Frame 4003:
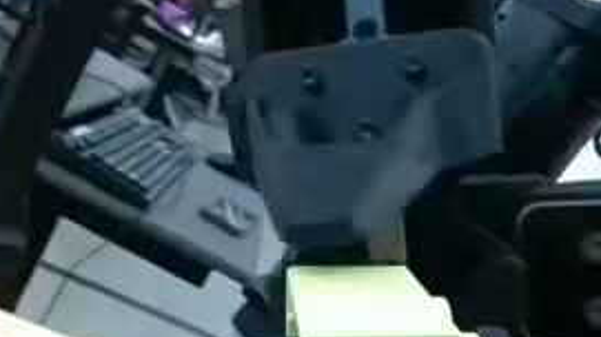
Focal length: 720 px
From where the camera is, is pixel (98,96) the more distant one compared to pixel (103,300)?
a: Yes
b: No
b: No
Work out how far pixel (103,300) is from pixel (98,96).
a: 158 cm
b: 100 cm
a: 158 cm
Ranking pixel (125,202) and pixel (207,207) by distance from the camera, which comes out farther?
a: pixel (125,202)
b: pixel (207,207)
b: pixel (207,207)
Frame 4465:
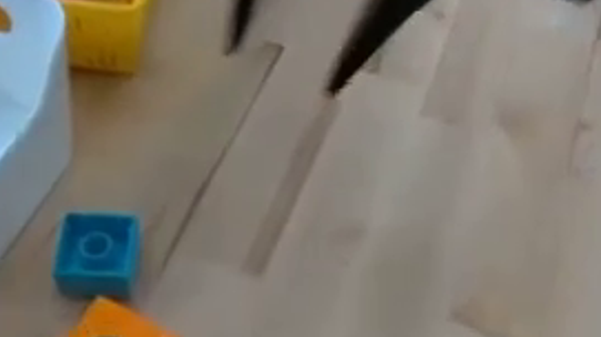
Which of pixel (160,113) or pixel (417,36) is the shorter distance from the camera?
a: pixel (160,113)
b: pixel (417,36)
a: pixel (160,113)
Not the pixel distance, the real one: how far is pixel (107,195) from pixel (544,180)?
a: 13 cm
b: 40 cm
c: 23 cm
c: 23 cm
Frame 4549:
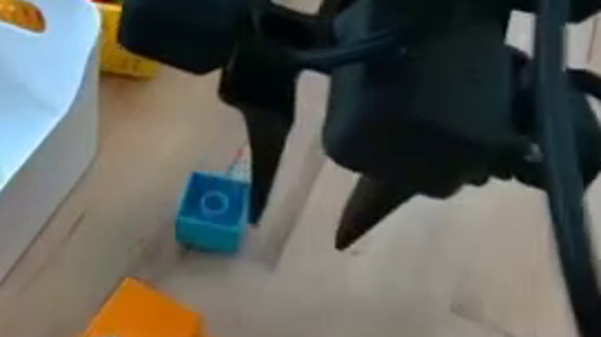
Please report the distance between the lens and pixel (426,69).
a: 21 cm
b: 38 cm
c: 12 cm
a: 21 cm
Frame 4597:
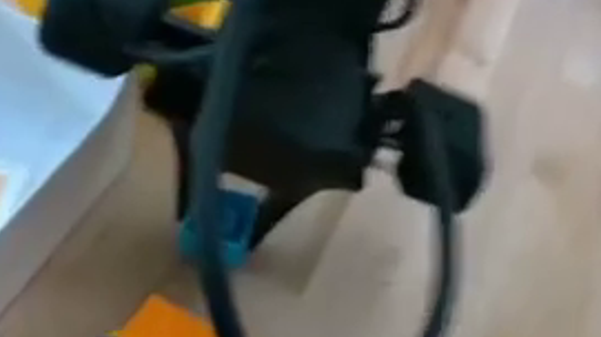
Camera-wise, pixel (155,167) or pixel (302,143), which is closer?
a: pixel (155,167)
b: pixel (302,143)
b: pixel (302,143)
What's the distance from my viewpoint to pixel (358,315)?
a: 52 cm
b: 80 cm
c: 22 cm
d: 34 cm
d: 34 cm
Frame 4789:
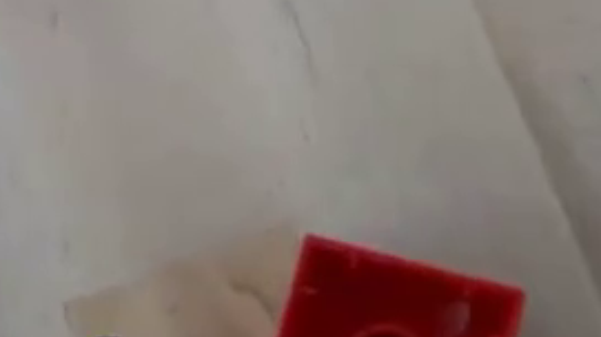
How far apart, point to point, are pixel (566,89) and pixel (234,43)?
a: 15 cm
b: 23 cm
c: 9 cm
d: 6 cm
d: 6 cm
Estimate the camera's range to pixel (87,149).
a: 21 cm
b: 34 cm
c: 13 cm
c: 13 cm
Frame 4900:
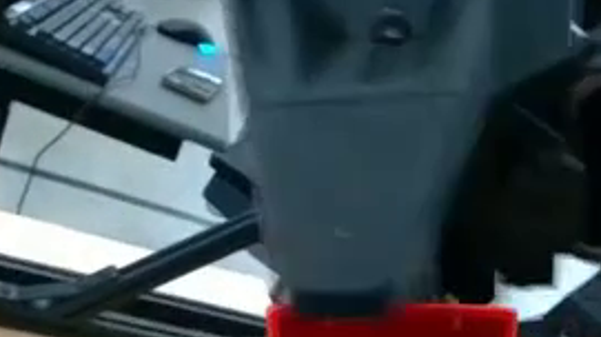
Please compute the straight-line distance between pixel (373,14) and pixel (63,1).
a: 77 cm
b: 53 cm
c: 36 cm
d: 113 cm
d: 113 cm
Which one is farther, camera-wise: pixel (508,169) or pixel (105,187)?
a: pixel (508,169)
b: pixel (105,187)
b: pixel (105,187)
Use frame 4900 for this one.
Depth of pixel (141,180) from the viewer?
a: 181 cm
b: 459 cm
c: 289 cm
c: 289 cm
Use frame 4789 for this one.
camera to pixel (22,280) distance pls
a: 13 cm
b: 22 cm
a: 13 cm
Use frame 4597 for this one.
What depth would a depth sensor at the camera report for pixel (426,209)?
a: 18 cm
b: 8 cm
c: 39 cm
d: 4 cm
c: 39 cm
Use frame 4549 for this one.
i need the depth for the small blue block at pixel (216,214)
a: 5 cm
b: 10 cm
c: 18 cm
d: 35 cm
d: 35 cm
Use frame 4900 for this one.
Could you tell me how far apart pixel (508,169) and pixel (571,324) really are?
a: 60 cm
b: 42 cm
a: 60 cm
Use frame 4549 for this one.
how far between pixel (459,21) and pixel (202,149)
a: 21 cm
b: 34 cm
a: 21 cm
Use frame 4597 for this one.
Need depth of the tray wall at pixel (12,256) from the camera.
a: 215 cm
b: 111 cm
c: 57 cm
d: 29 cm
d: 29 cm
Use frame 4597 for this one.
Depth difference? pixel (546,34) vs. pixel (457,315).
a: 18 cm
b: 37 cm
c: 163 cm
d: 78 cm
a: 18 cm
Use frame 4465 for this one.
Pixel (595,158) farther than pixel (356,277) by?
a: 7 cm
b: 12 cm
a: 7 cm
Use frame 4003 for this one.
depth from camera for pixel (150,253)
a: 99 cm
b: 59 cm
a: 99 cm
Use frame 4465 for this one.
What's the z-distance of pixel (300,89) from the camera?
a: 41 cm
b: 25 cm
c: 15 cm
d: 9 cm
a: 41 cm
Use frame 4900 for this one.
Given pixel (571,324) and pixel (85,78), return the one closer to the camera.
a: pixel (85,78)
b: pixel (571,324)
b: pixel (571,324)
